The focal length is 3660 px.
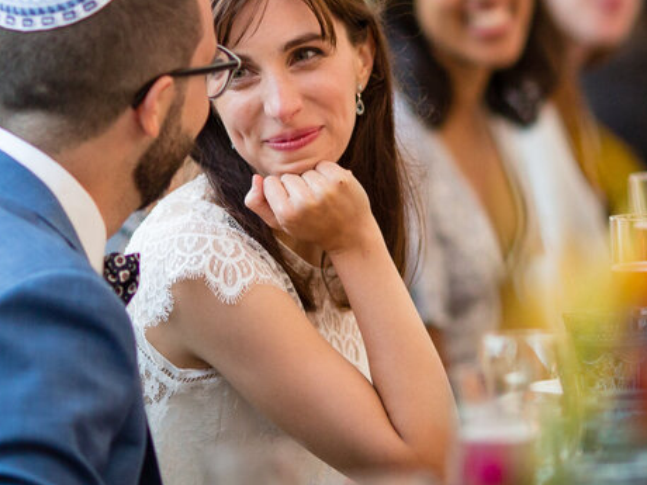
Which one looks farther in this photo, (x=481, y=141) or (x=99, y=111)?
(x=481, y=141)

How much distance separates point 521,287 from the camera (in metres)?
7.29

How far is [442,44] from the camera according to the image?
7.14 meters

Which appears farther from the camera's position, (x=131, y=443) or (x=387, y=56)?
(x=387, y=56)

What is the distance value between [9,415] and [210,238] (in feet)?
3.94

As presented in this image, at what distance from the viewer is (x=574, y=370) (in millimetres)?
4145

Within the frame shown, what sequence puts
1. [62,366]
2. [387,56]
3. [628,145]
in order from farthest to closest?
1. [628,145]
2. [387,56]
3. [62,366]

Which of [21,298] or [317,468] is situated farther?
[317,468]

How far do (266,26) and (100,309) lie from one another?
58.7 inches

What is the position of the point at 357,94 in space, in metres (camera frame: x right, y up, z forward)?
(0.05, 0.21, 5.17)

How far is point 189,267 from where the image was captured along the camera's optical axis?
439 centimetres

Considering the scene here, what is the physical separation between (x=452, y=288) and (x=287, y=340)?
245cm

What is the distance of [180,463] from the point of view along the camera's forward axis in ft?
14.9

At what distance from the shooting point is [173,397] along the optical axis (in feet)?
14.8

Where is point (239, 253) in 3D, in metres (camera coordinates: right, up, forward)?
(-0.10, -0.01, 4.44)

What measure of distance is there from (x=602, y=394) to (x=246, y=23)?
43.3 inches

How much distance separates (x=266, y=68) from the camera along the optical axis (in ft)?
15.9

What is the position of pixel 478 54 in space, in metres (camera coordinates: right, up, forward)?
(0.30, 0.37, 7.15)

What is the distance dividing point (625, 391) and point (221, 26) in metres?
1.17

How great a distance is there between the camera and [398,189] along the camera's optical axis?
528 centimetres

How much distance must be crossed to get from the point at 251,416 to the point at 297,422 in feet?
0.59

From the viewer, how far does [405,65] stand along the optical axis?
706 cm

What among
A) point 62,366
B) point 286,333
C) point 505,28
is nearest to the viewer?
point 62,366
